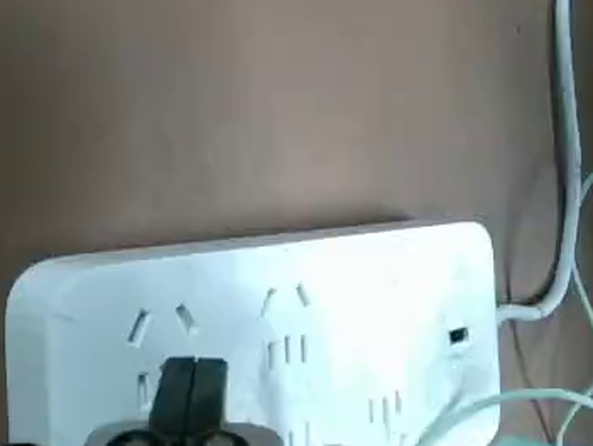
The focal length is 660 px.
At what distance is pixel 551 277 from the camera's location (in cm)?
36.1

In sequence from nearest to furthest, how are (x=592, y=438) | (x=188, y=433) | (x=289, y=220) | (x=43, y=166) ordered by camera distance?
(x=188, y=433) < (x=43, y=166) < (x=289, y=220) < (x=592, y=438)

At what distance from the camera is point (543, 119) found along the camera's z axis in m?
0.36

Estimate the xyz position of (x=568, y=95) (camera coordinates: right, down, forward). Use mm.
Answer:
(149, -71, 371)

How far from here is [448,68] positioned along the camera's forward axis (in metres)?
0.30

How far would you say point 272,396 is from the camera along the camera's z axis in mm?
182

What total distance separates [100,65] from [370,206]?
0.12 metres

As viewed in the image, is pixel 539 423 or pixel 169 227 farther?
pixel 539 423

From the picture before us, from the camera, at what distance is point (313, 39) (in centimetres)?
23.6

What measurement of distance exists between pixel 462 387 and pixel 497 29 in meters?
0.18

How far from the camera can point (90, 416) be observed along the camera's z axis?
14.5cm

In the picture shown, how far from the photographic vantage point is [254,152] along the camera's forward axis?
21.5 cm

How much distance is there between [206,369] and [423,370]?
0.11 m

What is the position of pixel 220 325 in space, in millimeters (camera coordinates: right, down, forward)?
(-20, 26, 169)

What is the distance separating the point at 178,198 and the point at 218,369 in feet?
0.22

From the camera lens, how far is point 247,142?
0.701 ft

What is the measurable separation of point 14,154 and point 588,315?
1.106 ft

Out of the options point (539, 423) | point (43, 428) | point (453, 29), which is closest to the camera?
point (43, 428)

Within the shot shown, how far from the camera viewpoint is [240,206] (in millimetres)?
212

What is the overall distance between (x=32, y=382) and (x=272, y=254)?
70mm

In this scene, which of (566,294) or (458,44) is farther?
(566,294)

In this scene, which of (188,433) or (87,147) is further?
(87,147)

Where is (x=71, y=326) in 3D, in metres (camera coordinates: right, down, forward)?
(-0.049, 0.023, 0.142)
